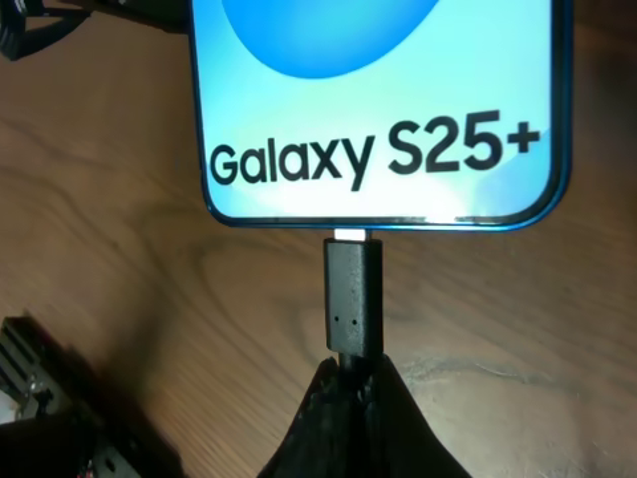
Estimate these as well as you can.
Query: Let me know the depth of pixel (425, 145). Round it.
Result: about 7 cm
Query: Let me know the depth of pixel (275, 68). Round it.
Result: about 8 cm
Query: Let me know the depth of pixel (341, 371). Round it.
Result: about 9 cm
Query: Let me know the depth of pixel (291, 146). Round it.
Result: about 8 cm
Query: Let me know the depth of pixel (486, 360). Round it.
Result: about 24 cm
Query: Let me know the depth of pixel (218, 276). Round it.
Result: about 37 cm
